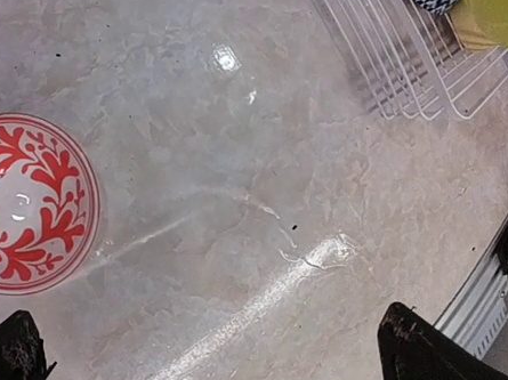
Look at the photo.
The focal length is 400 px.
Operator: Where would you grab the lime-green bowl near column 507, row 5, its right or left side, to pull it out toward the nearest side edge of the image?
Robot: right
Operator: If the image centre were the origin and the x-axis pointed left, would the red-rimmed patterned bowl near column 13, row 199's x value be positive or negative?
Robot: positive
